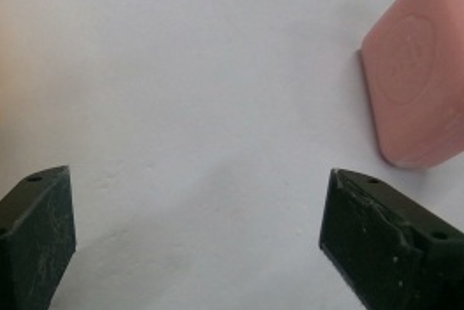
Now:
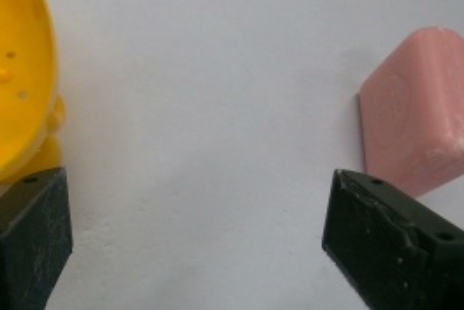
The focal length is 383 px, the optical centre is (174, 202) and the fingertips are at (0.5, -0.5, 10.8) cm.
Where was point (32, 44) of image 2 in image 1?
out of view
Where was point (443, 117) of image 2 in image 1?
out of view
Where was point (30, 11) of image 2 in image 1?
out of view
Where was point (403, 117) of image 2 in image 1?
[426, 62]
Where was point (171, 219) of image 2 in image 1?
[146, 197]
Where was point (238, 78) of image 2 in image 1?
[220, 30]
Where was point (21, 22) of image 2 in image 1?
out of view
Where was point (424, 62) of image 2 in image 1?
out of view
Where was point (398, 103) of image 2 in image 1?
[417, 48]
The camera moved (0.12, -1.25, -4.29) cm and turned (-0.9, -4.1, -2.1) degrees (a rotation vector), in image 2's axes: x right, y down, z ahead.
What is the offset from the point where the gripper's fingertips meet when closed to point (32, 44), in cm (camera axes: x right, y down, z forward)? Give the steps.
Same point in image 1: out of view, so can't triangulate
Depth ~ 17.8 cm
Right of the camera = (x - centre x) * depth / focal length = (32 - 174) * 17.8 / 383 = -6.6 cm
Down from the camera = (y - centre y) * depth / focal length = (44 - 202) * 17.8 / 383 = -7.3 cm
Offset = (right, down, depth) - fingertips = (-6.6, -7.3, 17.8) - (0.5, -0.5, 10.8) = (-7.1, -6.8, 7.0) cm
Is that point where the fingertips would close? no
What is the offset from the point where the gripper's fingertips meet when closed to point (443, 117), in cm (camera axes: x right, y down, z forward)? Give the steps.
Same point in image 1: out of view, so can't triangulate
Depth ~ 16.7 cm
Right of the camera ~ 11.9 cm
Down from the camera ~ -3.8 cm
Offset = (right, down, depth) - fingertips = (11.9, -3.8, 16.7) - (0.5, -0.5, 10.8) = (11.4, -3.3, 5.9) cm
Is that point where the fingertips would close? no
